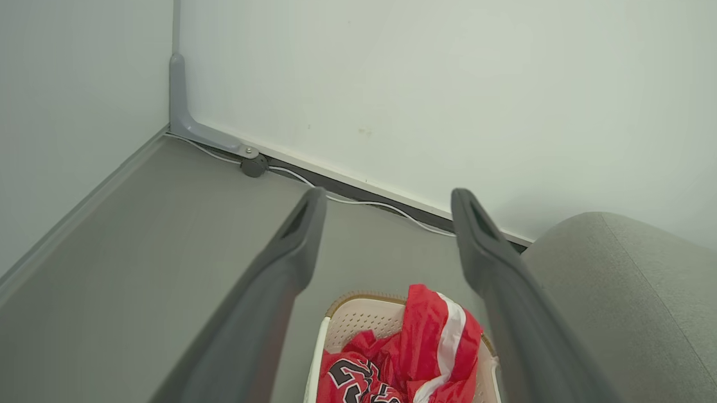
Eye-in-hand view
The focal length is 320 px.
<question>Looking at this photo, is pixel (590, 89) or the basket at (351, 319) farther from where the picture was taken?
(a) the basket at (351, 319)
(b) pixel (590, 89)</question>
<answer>b</answer>
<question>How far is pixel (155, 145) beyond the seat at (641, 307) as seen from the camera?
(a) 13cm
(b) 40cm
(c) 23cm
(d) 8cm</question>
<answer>c</answer>
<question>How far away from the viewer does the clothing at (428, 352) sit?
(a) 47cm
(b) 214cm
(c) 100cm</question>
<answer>a</answer>
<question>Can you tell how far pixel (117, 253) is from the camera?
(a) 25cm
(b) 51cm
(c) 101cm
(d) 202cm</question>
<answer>b</answer>
